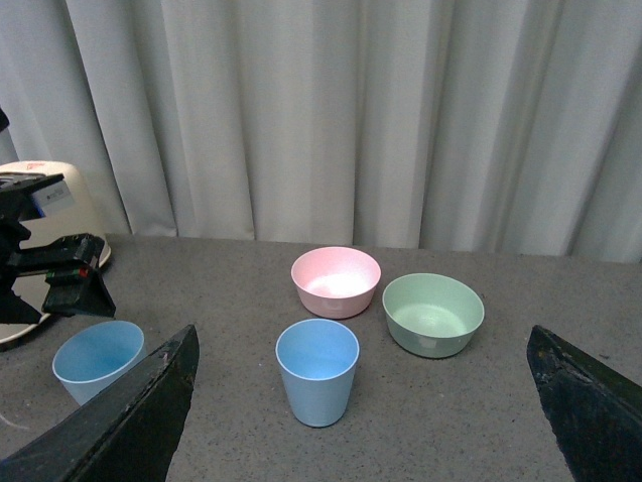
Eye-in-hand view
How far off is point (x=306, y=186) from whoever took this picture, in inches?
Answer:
Looks like 25.2 inches.
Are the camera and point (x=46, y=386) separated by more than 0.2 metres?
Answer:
yep
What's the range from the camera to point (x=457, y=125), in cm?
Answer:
It's 60.5 centimetres away.
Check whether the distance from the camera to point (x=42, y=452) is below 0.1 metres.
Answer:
yep
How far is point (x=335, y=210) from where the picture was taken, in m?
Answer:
The camera is 0.658 metres from point (x=335, y=210).
